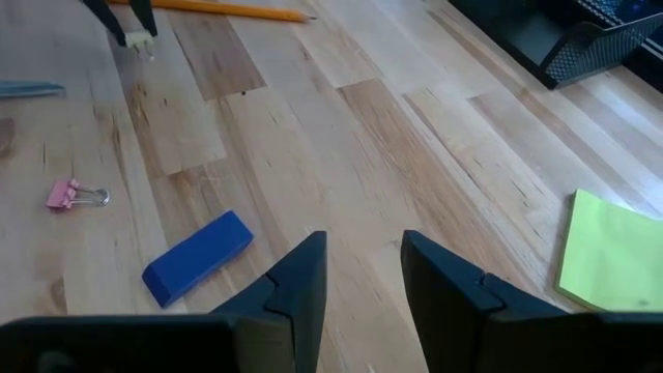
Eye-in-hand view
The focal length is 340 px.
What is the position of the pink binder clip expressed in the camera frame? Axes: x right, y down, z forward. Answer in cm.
(-13.7, 0.1, 16.8)

